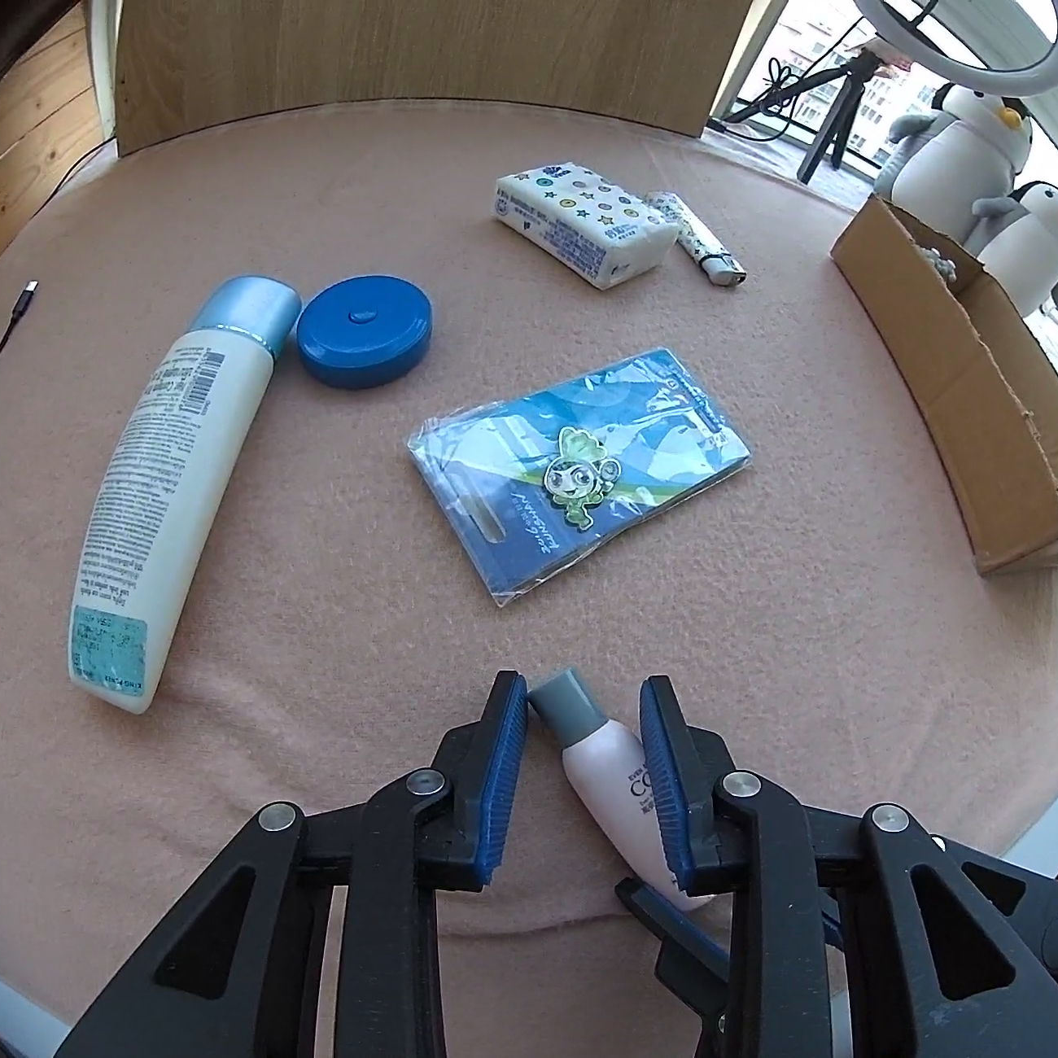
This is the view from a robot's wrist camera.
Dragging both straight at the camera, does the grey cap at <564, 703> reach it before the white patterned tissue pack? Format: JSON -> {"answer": "yes"}
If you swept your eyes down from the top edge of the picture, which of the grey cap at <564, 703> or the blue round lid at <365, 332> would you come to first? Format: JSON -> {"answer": "the blue round lid"}
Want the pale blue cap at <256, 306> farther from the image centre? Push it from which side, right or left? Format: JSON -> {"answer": "right"}
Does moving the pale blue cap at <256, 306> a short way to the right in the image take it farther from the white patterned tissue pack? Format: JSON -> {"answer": "no"}
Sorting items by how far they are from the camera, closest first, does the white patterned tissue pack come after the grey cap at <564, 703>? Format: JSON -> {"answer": "yes"}
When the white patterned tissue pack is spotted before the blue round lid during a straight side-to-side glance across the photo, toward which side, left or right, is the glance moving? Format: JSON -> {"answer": "left"}
